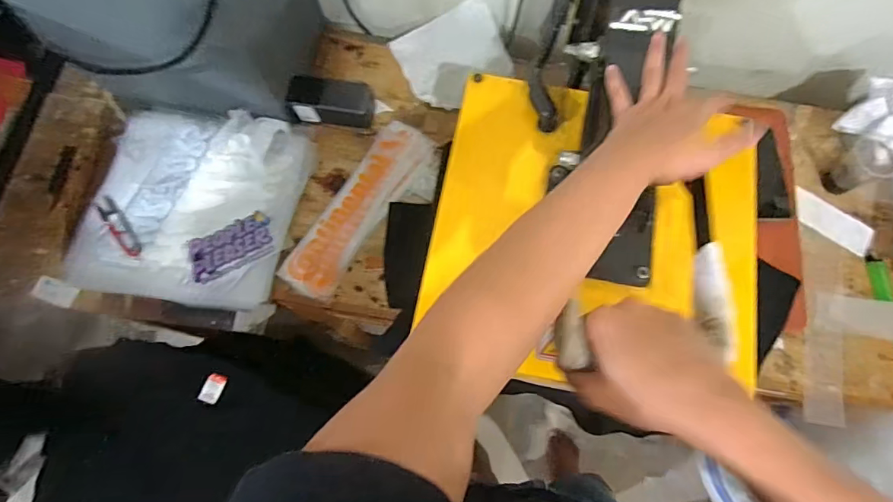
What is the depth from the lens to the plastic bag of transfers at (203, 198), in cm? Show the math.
Edges: (64, 279), (308, 138)
Physical span parallel to the image plane: about 44.3 cm
Apparent span = sqrt((308 - 64)^2 + (279 - 138)^2) = 282 px
Focal length: about 480 px
Depth = focal length * physical span / apparent span = 480 * 44.3 / 282 = 75.4 cm
